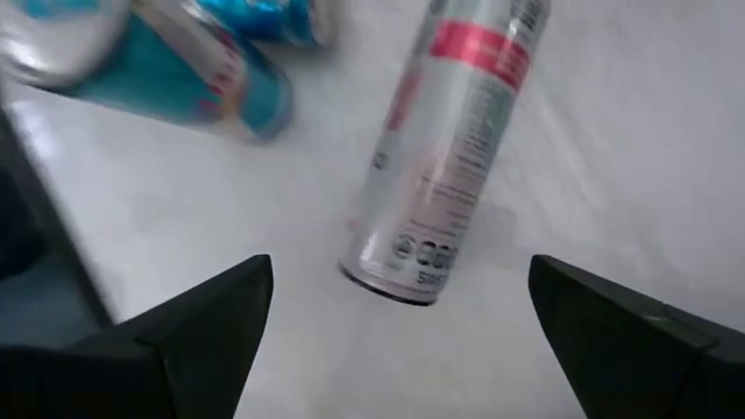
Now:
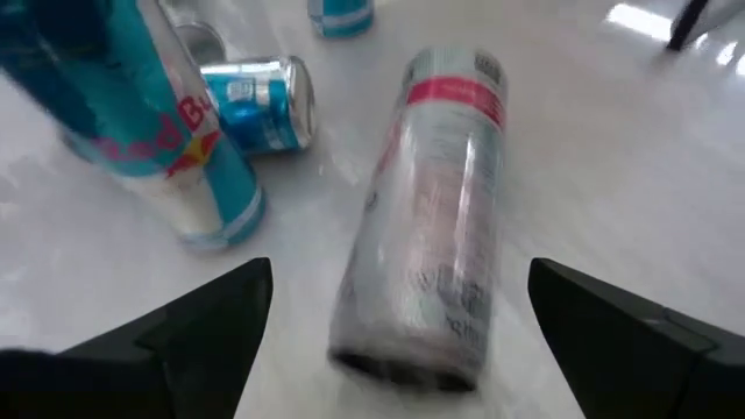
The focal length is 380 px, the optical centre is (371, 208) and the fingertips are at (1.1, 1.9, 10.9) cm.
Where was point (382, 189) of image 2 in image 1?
[391, 148]
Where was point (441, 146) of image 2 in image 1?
[449, 122]
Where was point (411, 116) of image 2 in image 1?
[429, 73]
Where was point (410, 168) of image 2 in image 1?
[417, 141]
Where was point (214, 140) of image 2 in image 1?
[243, 90]
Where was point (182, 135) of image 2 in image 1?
[216, 102]
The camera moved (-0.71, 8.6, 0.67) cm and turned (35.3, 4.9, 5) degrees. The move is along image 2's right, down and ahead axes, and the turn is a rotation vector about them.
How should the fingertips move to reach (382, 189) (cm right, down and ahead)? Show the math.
Same point in image 1: (391, 148)
Lens distortion: small
Without the rotation = (391, 148) rotated by (-35.3, -4.9, -5) degrees = (363, 396)
Disparity in y = 396 − 189 = 207 px
Pixels from centre = 396 − 208 = 188 px
Depth = (focal length × move down − pixels from centre × move ahead) / disparity = (380 × 8.6 − 188 × 0.67) / 207 = (3268 − 125.96) / 207 = 3142.04 / 207 = 15.2 cm
Right of the camera = (x − centre x) × depth / focal length = (382 − 371) × 15.2 / 380 = 0.4 cm
Down from the camera = (y − centre y) × depth / focal length = (189 − 208) × 15.2 / 380 = -0.8 cm
Offset = (right, down, depth) − fingertips = (0.4, -0.8, 15.2) − (1.1, 1.9, 10.9) = (-0.7, -2.7, 4.3) cm
Between the fingers? no
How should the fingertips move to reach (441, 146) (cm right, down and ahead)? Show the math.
Same point in image 1: (449, 122)
Lens distortion: small
Without the rotation = (449, 122) rotated by (-35.3, -4.9, -5) degrees = (420, 360)
Disparity in y = 360 − 146 = 214 px
Pixels from centre = 360 − 208 = 152 px
Depth = (focal length × move down − pixels from centre × move ahead) / disparity = (380 × 8.6 − 152 × 0.67) / 214 = (3268 − 101.84) / 214 = 3166.16 / 214 = 14.8 cm
Right of the camera = (x − centre x) × depth / focal length = (441 − 371) × 14.8 / 380 = 2.7 cm
Down from the camera = (y − centre y) × depth / focal length = (146 − 208) × 14.8 / 380 = -2.4 cm
Offset = (right, down, depth) − fingertips = (2.7, -2.4, 14.8) − (1.1, 1.9, 10.9) = (1.6, -4.3, 3.9) cm
Between the fingers? no
